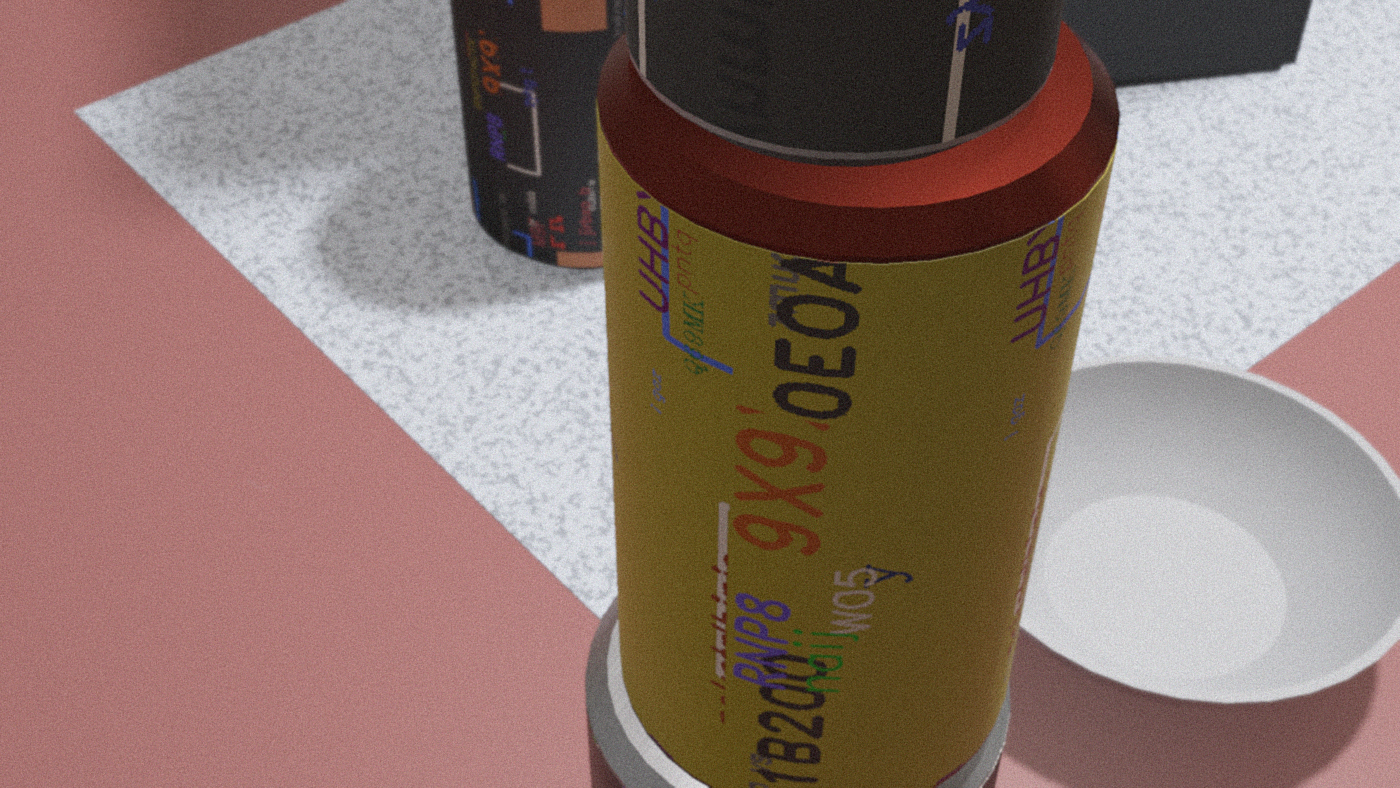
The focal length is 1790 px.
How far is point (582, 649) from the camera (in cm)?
49.3
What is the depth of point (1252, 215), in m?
0.633
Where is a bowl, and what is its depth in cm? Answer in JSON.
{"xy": [1211, 538], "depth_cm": 51.7}
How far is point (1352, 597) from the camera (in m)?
0.486
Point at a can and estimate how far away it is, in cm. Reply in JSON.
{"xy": [837, 427], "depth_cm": 22.2}
